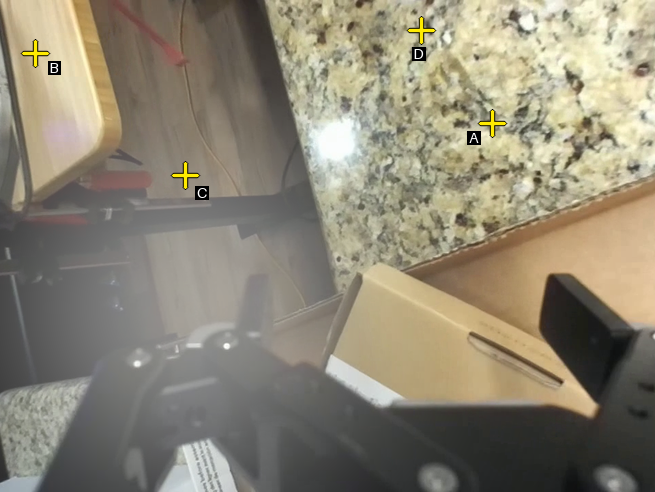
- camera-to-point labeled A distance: 11 in.
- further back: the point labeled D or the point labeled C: The point labeled C.
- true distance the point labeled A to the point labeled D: 3 in.
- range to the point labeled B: 16 in.
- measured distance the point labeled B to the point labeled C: 51 in.
